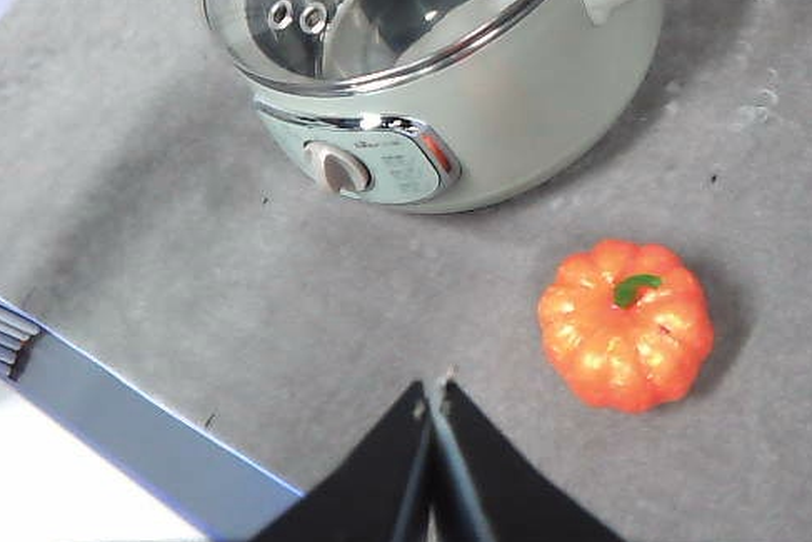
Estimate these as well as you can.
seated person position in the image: seated person not visible
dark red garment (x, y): not in frame
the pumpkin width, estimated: 8cm
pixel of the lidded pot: (456, 107)
